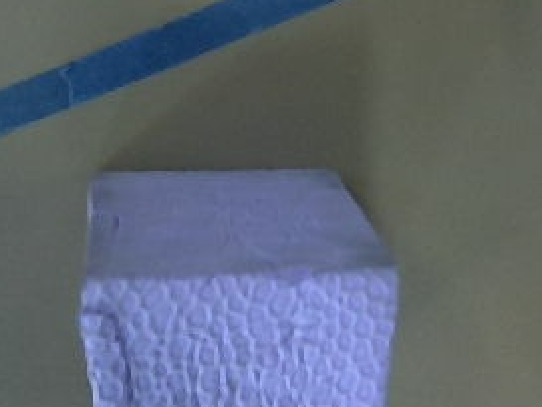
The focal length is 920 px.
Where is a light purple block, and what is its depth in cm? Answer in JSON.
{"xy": [237, 368], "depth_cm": 16.3}
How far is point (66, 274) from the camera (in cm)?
22.2
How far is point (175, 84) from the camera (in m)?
0.21
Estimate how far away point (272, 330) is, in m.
0.16
